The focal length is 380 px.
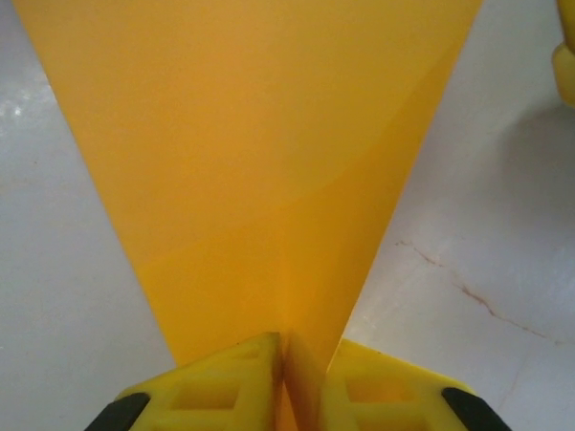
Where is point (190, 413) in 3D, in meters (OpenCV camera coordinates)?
(-0.015, 0.031, 0.059)

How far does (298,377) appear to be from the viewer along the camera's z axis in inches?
3.29

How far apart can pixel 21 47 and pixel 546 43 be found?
0.474 ft

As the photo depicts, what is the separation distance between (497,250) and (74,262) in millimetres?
112

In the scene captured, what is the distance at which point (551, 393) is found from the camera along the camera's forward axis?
0.11 metres

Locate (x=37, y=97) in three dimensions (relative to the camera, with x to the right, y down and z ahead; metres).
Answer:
(-0.058, -0.027, 0.086)

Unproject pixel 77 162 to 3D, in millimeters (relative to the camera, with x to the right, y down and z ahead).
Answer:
(-49, -12, 87)

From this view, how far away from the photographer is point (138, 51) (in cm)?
8.9

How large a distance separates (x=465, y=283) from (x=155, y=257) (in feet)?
0.28

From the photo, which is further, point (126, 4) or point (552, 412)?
point (552, 412)

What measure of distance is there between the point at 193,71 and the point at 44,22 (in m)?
0.04

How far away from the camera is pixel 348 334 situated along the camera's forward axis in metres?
0.10

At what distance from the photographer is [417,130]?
0.342 feet

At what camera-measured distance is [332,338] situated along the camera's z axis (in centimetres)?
9.7

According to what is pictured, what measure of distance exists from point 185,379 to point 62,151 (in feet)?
0.19

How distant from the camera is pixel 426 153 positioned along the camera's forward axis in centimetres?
10.5

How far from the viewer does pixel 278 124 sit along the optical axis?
95 mm

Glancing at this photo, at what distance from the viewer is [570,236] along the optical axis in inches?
4.47

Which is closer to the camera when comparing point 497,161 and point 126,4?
point 126,4

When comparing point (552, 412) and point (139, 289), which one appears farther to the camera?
point (552, 412)

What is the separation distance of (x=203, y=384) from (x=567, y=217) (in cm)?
11.5
